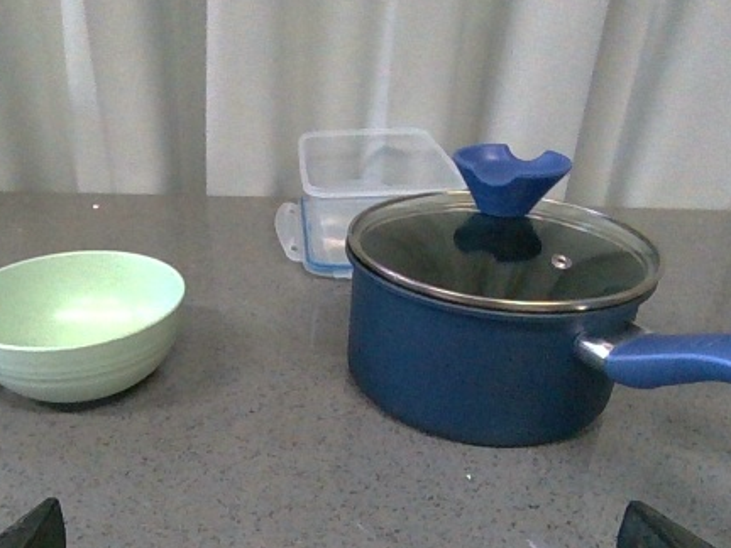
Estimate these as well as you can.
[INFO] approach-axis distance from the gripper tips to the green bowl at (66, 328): 32.8 centimeters
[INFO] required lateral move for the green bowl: Left
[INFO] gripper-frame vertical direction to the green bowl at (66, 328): Down
